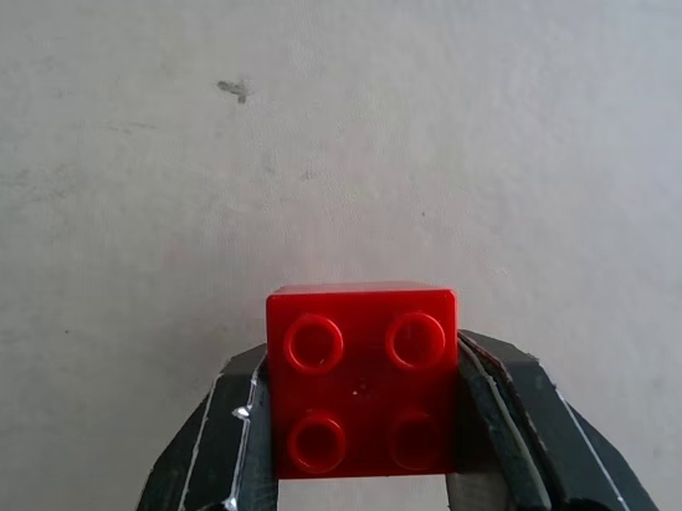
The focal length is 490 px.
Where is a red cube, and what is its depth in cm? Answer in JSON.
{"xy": [363, 354], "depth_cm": 7.9}
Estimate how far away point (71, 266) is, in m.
0.11
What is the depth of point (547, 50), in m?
0.13
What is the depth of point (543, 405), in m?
0.07
